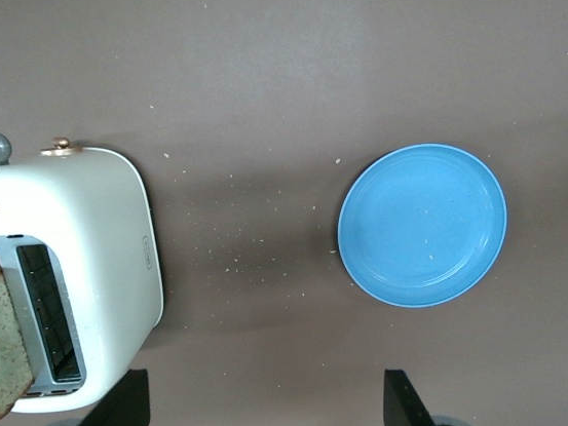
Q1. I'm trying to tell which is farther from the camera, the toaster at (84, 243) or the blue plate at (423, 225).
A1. The blue plate.

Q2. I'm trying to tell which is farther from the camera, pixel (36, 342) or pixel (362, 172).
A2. Pixel (362, 172).

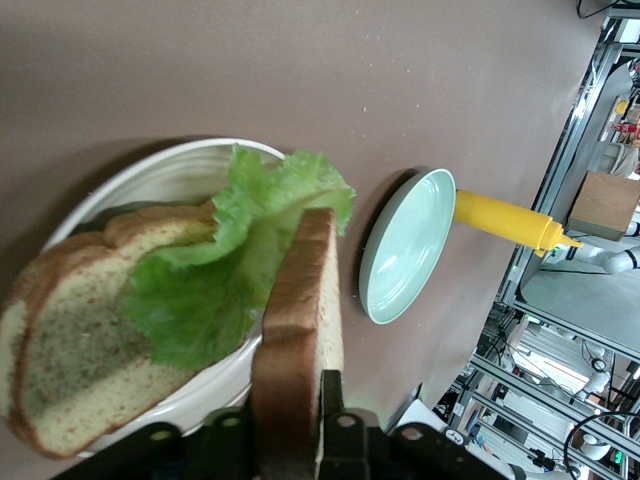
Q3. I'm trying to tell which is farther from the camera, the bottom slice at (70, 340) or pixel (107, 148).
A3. Pixel (107, 148).

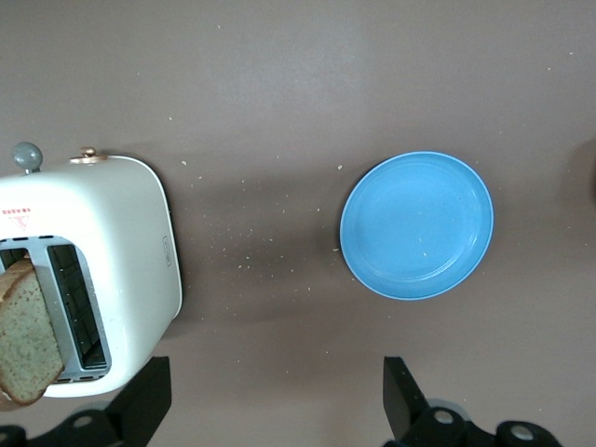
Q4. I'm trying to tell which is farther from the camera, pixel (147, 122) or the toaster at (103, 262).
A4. Pixel (147, 122).

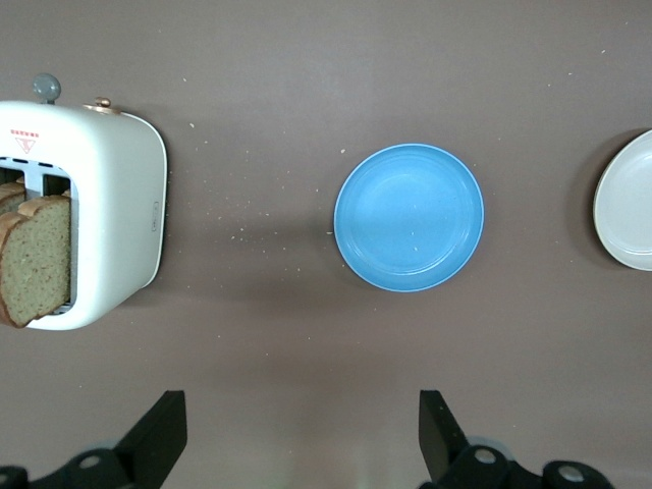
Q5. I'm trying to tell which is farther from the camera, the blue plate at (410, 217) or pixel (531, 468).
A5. Pixel (531, 468).

